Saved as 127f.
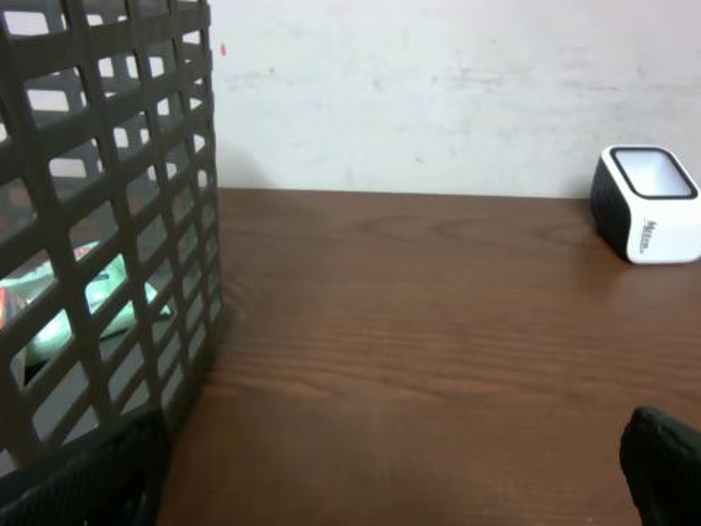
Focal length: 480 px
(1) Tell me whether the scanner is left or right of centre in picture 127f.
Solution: right
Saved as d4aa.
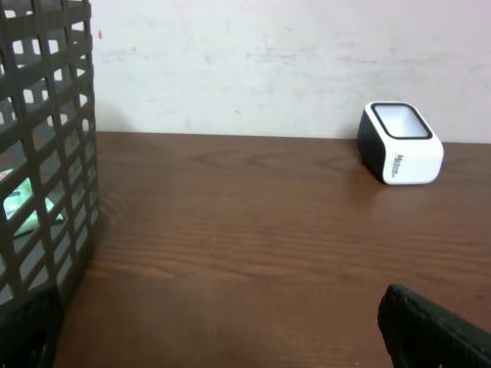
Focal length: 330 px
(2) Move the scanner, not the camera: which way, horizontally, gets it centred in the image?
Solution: left
